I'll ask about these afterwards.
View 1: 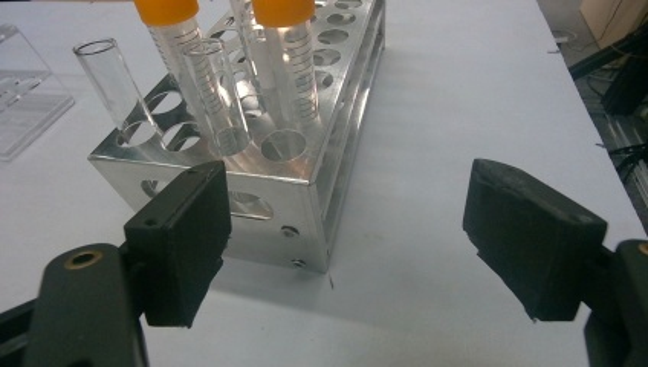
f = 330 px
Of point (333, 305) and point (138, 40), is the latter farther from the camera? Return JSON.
{"answer": true}
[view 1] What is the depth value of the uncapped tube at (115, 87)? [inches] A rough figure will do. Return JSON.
{"answer_in": 5}
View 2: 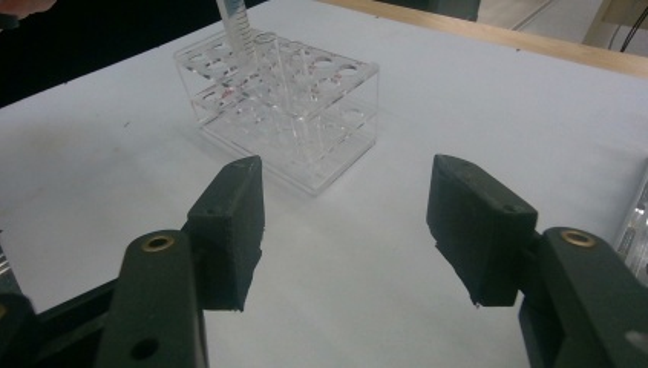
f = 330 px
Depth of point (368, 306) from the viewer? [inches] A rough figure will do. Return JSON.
{"answer_in": 8}
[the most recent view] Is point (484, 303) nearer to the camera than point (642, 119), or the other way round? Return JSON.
{"answer": "point (484, 303)"}
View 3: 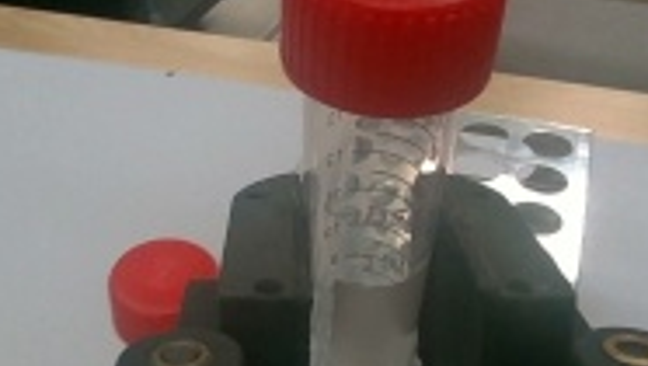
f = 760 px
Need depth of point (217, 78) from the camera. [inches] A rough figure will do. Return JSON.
{"answer_in": 21}
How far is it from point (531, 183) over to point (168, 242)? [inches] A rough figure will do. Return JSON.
{"answer_in": 6}
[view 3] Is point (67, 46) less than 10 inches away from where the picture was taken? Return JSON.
{"answer": false}
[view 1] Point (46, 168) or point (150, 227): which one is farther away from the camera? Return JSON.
{"answer": "point (46, 168)"}
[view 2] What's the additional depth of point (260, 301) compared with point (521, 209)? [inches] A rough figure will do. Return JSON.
{"answer_in": 5}
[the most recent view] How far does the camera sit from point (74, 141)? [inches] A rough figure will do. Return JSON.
{"answer_in": 17}
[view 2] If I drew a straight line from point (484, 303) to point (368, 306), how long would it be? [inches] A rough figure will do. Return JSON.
{"answer_in": 5}
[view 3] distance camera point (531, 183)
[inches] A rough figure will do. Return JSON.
{"answer_in": 11}
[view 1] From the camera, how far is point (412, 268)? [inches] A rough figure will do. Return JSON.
{"answer_in": 7}
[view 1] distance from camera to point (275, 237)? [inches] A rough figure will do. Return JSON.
{"answer_in": 6}
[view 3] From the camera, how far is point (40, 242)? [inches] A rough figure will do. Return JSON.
{"answer_in": 14}
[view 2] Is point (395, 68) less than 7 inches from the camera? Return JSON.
{"answer": false}
